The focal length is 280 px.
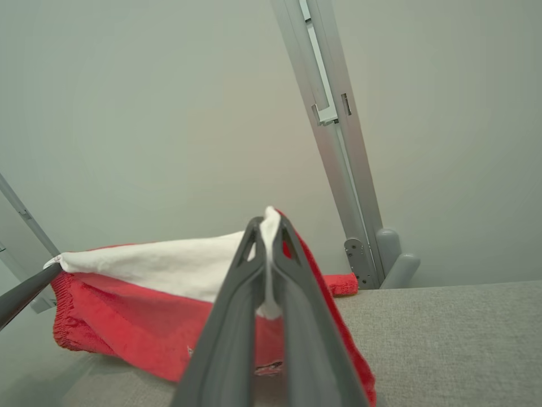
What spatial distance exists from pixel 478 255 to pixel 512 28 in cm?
32.8

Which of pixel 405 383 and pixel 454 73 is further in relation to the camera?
pixel 454 73

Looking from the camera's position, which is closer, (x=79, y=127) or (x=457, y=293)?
(x=457, y=293)

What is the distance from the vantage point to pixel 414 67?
1.238 ft

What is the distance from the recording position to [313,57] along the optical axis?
0.41 meters

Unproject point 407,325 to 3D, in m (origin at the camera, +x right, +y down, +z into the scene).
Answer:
(0.099, 0.089, 0.206)

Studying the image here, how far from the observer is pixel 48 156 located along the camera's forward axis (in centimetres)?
67.3

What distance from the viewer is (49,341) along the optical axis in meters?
0.37

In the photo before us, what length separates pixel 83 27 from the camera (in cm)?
49.0

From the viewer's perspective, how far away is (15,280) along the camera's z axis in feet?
2.49

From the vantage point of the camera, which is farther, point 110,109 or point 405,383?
point 110,109

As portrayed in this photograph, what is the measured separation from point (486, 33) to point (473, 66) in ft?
0.12

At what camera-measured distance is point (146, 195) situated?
63.1 centimetres

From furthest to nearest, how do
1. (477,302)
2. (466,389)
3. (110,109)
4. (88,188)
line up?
(88,188) > (110,109) > (477,302) > (466,389)

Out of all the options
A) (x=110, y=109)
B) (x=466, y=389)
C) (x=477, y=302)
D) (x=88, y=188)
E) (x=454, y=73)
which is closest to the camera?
(x=466, y=389)

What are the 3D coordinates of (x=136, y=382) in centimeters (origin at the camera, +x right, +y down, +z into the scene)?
(-12.0, 15.9, 23.9)

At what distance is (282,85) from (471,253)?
1.355 feet

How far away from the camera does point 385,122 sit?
420 mm

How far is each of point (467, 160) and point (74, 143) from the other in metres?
0.78

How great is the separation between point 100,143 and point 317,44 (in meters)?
0.50

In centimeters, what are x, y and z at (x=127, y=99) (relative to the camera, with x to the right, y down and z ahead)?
(-28.1, -20.5, 53.1)

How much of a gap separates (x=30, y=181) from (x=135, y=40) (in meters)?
0.56

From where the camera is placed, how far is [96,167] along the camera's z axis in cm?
63.9
